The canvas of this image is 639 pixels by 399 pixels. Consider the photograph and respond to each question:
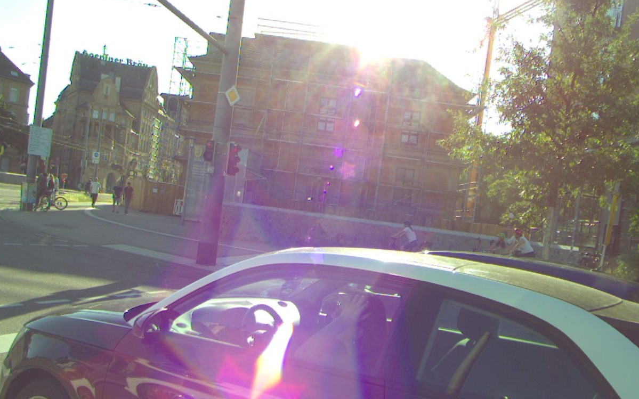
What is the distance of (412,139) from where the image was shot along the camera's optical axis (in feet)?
143

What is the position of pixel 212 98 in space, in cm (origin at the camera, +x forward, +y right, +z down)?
(3844, -775, -702)

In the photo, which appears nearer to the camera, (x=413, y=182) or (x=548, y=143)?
(x=548, y=143)

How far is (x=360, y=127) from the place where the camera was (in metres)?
37.6

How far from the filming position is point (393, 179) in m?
38.2

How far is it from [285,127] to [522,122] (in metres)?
29.1

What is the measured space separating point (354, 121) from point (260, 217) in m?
17.5

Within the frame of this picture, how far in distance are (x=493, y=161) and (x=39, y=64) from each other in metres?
21.7

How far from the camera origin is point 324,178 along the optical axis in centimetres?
3693

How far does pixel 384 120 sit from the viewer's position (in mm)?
38446

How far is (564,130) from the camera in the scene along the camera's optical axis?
969 centimetres

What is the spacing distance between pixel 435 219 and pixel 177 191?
17012 millimetres

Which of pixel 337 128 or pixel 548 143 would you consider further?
pixel 337 128

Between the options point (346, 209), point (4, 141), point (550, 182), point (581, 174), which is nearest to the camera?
point (581, 174)

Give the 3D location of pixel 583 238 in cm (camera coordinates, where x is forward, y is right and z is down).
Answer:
(4160, 2081, 302)

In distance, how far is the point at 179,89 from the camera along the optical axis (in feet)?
129

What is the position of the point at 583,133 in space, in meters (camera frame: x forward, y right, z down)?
(8.89, 4.41, -1.05)

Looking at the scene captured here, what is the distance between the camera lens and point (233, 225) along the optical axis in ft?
69.7

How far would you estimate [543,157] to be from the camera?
897 centimetres

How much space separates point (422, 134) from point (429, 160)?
2.25 meters

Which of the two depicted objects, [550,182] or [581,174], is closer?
[581,174]

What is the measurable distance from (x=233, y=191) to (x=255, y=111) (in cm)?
1041

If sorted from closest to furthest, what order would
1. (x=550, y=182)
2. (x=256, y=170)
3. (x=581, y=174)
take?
1. (x=581, y=174)
2. (x=550, y=182)
3. (x=256, y=170)
